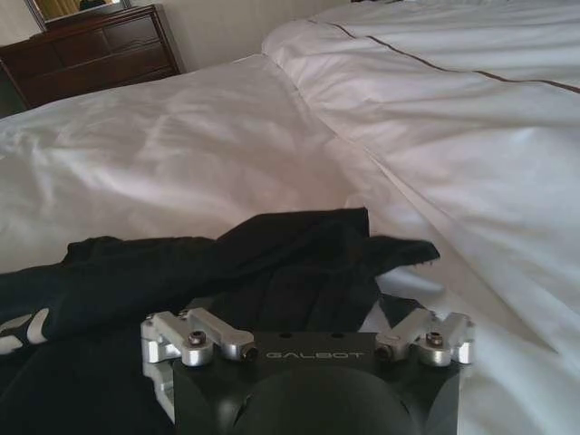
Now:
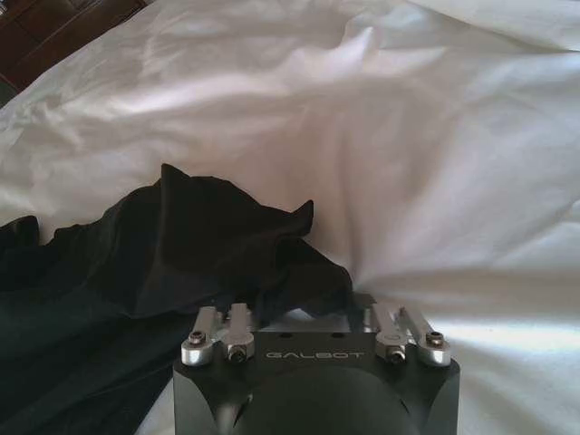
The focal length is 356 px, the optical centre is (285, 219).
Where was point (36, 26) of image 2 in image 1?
[68, 53]
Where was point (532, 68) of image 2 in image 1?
[518, 354]
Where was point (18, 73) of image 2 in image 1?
[32, 86]
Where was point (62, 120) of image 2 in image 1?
[46, 165]
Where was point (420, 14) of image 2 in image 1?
[418, 219]
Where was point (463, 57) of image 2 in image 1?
[451, 301]
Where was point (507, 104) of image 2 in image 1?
[487, 387]
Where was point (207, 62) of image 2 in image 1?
[205, 175]
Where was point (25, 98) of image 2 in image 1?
[24, 120]
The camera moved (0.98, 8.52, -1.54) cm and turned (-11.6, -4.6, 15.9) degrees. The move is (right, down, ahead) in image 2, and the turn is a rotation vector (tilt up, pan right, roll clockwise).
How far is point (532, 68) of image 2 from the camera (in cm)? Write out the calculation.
Same point in image 1: (518, 354)
Lens distortion: small
Corrected for the turn = (518, 354) rotated by (11.6, 4.6, -15.9) degrees = (571, 210)
Shift in y = 210 - 68 = 142 px
Pixels from centre = 210 - 219 = -9 px
Depth = (focal length * move down - pixels from centre * move ahead) / shift = (356 * 8.52 - (-9) * (-1.54)) / 142 = (3033.12 - 13.86) / 142 = 3019.26 / 142 = 21.3 cm
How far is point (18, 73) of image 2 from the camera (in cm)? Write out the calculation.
Same point in image 1: (32, 86)
Lens distortion: small
Corrected for the turn = (32, 86) rotated by (11.6, 4.6, -15.9) degrees = (19, 84)
Shift in y = 84 - 73 = 11 px
Pixels from centre = 84 - 219 = -135 px
Depth = (focal length * move down - pixels from centre * move ahead) / shift = (356 * 8.52 - (-135) * (-1.54)) / 11 = (3033.12 - 207.9) / 11 = 2825.22 / 11 = 256.8 cm
